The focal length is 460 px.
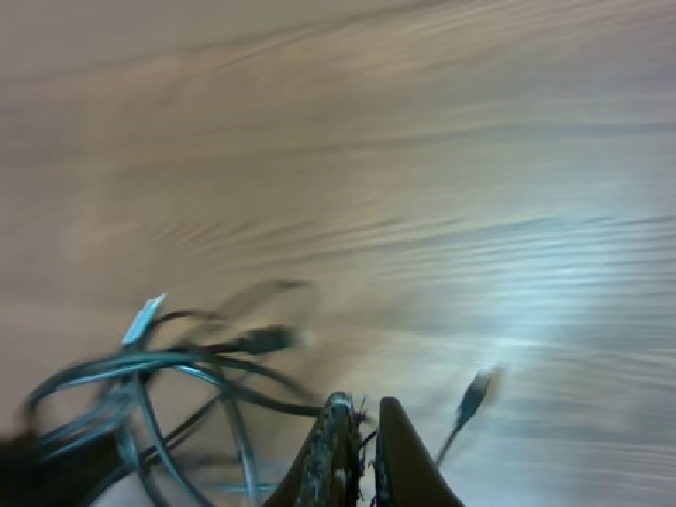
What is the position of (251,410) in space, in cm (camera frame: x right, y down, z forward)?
(-9.9, 18.1, 53.7)

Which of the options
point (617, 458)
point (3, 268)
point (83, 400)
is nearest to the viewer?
point (617, 458)

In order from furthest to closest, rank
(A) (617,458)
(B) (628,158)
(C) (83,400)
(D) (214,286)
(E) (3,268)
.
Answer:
1. (E) (3,268)
2. (C) (83,400)
3. (D) (214,286)
4. (B) (628,158)
5. (A) (617,458)

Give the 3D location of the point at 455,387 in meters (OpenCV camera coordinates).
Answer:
(0.117, 0.133, 0.444)

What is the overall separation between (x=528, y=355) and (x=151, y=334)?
0.466 meters

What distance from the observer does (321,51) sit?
22.39 inches

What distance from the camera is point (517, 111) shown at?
45.6 centimetres

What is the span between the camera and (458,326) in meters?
0.451

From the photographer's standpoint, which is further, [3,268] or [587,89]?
[3,268]

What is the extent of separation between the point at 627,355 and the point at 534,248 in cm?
12.5

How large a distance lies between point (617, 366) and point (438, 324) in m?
0.166

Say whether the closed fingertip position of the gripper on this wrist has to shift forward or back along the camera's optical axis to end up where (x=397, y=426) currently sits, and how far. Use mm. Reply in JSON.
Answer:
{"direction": "back", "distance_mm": 18}

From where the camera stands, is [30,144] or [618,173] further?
[30,144]

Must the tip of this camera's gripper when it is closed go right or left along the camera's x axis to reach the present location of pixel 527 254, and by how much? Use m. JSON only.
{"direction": "right", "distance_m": 0.178}

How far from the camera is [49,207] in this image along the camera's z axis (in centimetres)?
73.8

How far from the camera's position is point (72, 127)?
2.444 ft

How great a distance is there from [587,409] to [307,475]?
0.415 m

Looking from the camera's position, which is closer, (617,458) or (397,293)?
(617,458)

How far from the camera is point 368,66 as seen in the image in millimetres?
538

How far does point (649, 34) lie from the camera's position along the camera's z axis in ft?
1.355

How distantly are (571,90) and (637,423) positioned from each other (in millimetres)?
318

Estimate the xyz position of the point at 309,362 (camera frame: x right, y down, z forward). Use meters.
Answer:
(-0.031, 0.122, 0.515)

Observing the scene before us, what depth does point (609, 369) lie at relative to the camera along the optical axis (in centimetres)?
38.9

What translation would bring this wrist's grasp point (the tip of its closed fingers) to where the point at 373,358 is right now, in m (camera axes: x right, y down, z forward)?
(0.031, 0.077, 0.389)

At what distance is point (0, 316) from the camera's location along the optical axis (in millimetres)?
749

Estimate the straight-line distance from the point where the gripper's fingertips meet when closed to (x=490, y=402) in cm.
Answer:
37.7

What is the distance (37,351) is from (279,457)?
0.427m
